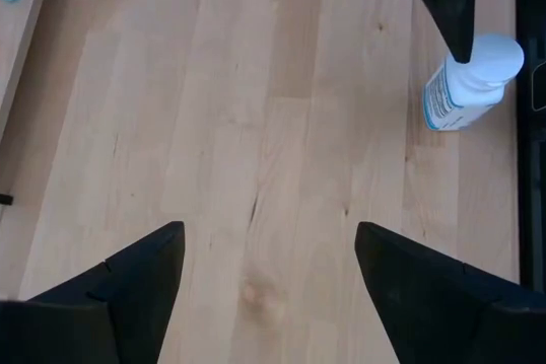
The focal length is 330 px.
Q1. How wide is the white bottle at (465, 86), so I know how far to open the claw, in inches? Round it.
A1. About 2 inches across.

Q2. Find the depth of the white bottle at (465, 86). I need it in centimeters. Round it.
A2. Estimated at 25 centimeters.

